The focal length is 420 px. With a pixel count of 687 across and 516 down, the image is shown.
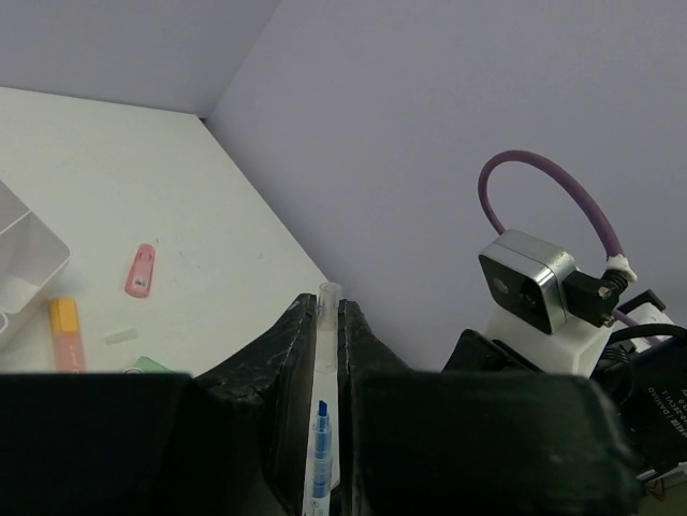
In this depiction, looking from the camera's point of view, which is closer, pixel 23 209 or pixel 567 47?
pixel 23 209

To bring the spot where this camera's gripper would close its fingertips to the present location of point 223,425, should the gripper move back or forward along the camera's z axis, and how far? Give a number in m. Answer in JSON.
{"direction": "back", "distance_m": 0.109}

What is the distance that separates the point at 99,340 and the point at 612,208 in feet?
2.259

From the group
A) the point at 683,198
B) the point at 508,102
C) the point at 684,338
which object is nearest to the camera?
the point at 684,338

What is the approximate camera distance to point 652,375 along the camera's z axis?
0.219m

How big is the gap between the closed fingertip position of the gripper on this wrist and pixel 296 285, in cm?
59.0

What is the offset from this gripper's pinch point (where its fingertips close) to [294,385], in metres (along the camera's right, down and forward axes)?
(-0.003, 0.006, -0.073)

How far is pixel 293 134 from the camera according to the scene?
83.2 centimetres

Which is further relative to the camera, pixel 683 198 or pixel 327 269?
pixel 327 269

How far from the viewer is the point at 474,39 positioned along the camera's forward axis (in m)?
0.649

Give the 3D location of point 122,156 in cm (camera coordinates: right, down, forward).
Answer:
(-34.3, -16.4, 65.0)

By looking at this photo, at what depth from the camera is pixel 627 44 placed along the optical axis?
1.843 ft

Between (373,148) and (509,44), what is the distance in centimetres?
26.7

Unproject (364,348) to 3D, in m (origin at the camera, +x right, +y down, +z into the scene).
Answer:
(0.005, 0.020, 0.098)

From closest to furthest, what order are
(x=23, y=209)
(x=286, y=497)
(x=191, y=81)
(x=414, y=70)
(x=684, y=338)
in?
(x=286, y=497) → (x=684, y=338) → (x=23, y=209) → (x=414, y=70) → (x=191, y=81)

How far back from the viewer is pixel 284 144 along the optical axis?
2.775 ft

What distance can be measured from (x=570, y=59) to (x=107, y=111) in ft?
2.381

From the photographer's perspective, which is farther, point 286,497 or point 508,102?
point 508,102

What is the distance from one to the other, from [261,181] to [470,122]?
1.437 ft

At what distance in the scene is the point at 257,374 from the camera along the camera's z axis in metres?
0.082

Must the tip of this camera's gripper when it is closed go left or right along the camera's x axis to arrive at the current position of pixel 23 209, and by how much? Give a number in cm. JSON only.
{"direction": "left", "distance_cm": 28.5}

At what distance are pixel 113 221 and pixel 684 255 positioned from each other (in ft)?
2.557

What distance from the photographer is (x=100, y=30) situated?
0.605 m

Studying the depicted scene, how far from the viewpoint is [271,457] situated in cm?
5.6

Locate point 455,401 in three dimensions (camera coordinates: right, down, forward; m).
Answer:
(0.009, 0.011, 0.033)

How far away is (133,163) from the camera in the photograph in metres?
0.656

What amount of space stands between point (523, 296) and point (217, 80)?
821mm
